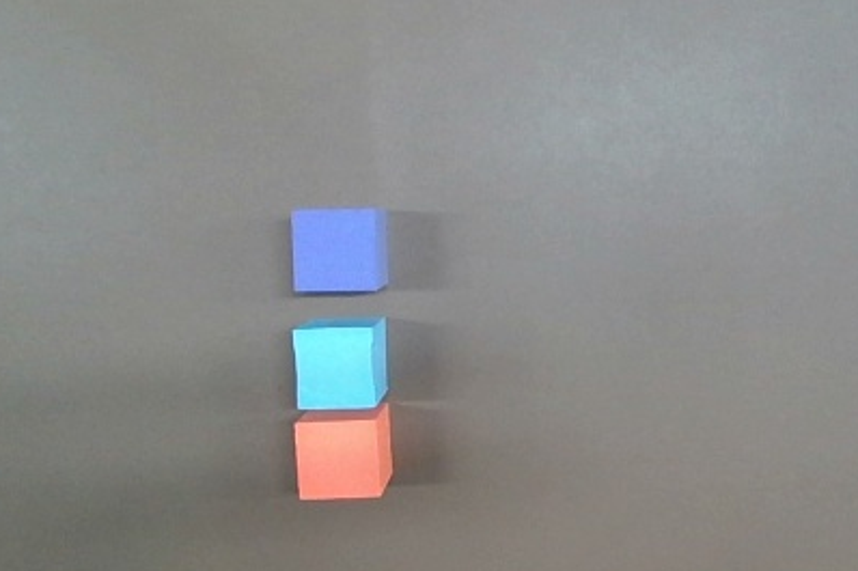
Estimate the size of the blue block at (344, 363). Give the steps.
True size ≈ 6.7 cm
Endpoints: (296, 363), (386, 363)
Apparent size = 386 − 296 = 90 px
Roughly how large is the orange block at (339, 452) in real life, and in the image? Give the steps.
True size ≈ 7.0 cm
Endpoints: (296, 455), (390, 450)
Apparent size = √((390 − 296)² + (455 − 450)²) = 94 px
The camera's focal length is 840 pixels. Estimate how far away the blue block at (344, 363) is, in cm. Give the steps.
Depth = focal length × true size ÷ apparent size = 840 × 6.7 ÷ 90 = 62.5 cm
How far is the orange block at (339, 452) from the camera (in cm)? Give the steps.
Depth = focal length × true size ÷ apparent size = 840 × 7.0 ÷ 94 = 62.6 cm
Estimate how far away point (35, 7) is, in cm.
63.9
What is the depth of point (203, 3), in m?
0.642
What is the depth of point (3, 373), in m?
0.676
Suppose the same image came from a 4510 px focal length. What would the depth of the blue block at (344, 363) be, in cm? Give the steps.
Depth = focal length × true size ÷ apparent size = 4510 × 6.7 ÷ 90 = 335.7 cm
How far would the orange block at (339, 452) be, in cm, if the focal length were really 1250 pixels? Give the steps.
Depth = focal length × true size ÷ apparent size = 1250 × 7.0 ÷ 94 = 93.1 cm
